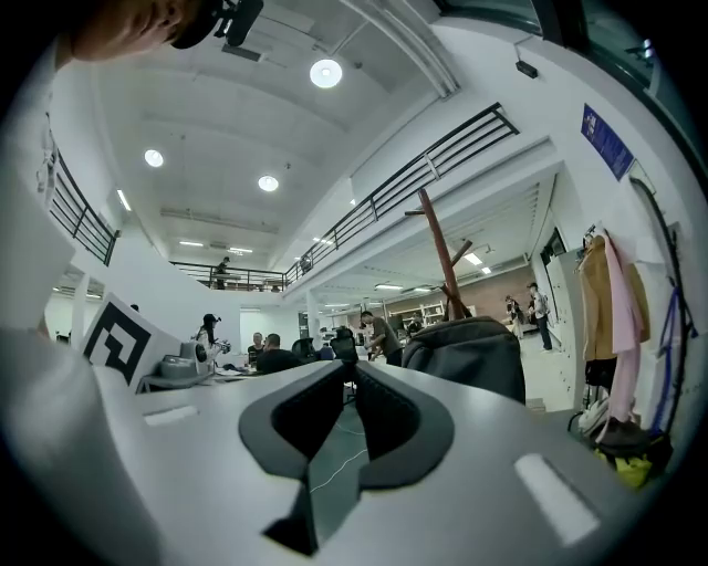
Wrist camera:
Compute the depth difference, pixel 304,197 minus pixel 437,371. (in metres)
About 5.23 m.
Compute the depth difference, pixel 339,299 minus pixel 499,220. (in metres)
About 3.39 m.
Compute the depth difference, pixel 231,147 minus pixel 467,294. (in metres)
About -2.11 m.
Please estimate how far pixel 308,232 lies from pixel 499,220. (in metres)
About 6.14 m.
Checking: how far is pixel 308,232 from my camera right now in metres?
About 6.52 m.
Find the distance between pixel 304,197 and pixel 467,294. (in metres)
About 7.00 m.
